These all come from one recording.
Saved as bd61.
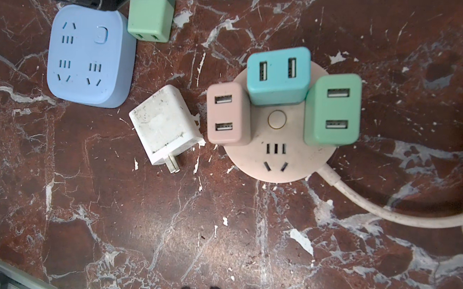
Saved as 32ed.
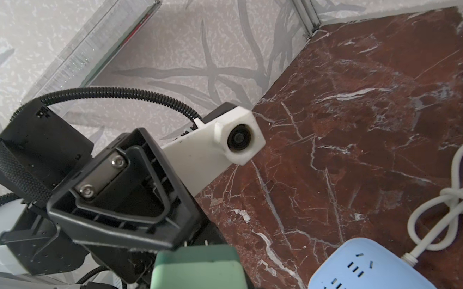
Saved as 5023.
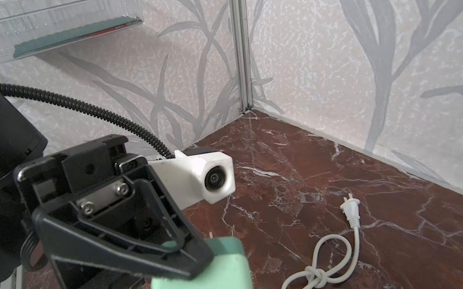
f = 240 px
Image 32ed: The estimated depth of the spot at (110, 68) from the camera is 21.5 inches.
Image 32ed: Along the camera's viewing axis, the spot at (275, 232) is 15.5 inches out.
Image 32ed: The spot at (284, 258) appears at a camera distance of 14.0 inches.
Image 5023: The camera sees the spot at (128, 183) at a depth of 5.1 inches.
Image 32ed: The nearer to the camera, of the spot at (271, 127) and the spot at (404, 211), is the spot at (404, 211).
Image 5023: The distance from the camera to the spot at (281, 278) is 14.4 inches.
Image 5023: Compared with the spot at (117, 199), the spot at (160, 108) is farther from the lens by 21.6 inches.
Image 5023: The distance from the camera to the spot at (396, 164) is 21.4 inches.
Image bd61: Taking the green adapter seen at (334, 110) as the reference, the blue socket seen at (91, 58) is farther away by 3.2 inches.
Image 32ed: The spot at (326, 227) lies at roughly 13.9 inches from the camera.
